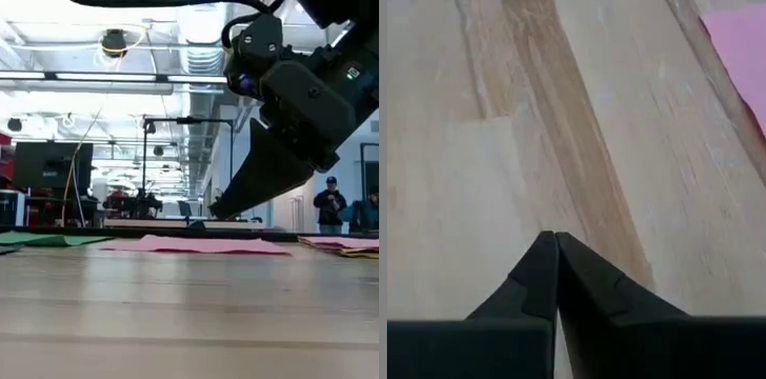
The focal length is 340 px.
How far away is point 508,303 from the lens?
0.202ft

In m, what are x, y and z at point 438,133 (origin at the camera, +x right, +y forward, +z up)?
(-0.069, 0.164, 0.028)

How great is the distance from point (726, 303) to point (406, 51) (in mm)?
202

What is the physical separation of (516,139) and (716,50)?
12.9 centimetres

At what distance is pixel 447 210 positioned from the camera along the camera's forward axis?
0.485ft

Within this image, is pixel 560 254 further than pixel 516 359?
Yes

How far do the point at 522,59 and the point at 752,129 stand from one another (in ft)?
0.413

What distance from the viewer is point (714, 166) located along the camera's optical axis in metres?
0.177

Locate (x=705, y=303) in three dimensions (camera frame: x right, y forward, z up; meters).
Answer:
(0.051, 0.149, -0.047)

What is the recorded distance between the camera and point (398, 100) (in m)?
0.168

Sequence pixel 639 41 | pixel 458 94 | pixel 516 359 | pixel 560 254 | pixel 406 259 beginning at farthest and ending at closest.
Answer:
pixel 639 41 → pixel 458 94 → pixel 406 259 → pixel 560 254 → pixel 516 359

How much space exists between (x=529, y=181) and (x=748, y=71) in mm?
139

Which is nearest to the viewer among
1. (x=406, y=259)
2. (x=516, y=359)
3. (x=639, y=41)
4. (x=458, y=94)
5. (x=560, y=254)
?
(x=516, y=359)

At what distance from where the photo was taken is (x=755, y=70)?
0.680 ft

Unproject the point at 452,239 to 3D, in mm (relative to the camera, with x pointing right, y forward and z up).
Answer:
(-54, 143, -22)

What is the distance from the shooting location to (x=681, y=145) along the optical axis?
18.0 cm

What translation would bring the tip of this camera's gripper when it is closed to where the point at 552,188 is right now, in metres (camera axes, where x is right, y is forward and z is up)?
(-0.004, 0.051, 0.020)

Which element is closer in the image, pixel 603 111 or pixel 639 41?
pixel 603 111

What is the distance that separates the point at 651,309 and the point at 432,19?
205 mm

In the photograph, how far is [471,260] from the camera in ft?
0.461

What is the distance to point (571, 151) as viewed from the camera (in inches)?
6.67

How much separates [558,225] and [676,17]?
0.153 metres

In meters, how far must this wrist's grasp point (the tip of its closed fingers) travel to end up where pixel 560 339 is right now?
0.046

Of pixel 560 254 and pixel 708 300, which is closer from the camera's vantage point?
pixel 560 254

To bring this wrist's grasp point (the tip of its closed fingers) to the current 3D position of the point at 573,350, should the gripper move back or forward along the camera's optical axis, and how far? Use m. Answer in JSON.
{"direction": "back", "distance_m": 0.025}

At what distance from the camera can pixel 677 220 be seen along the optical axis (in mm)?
163

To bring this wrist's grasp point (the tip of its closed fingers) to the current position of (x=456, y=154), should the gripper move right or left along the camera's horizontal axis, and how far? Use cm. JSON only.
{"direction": "left", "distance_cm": 5.1}
